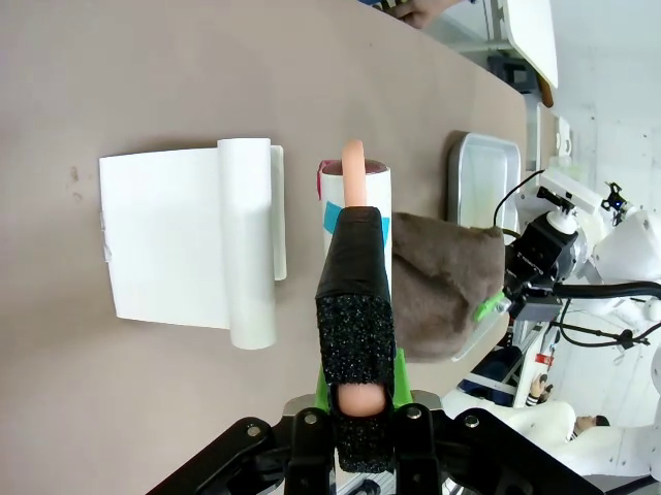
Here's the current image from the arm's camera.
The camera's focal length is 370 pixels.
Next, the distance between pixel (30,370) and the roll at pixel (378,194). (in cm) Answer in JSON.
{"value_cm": 23.5}

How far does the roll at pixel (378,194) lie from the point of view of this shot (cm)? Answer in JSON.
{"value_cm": 17.8}

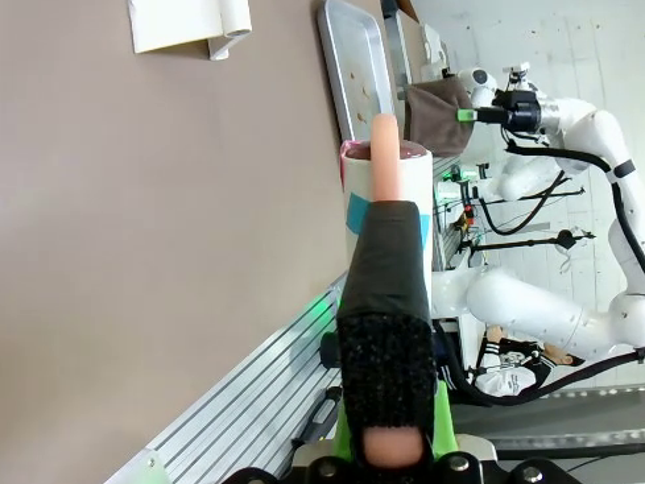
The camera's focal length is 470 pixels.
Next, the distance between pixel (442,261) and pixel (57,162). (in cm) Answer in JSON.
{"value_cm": 196.7}

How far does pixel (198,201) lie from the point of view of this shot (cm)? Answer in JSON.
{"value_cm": 47.7}

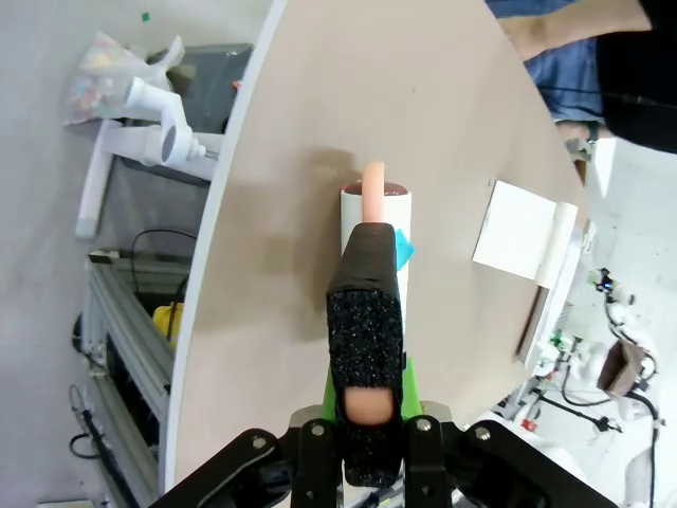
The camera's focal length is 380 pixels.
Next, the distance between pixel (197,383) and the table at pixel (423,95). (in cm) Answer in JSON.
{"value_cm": 27.0}

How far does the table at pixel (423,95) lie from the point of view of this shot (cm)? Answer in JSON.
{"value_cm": 28.2}

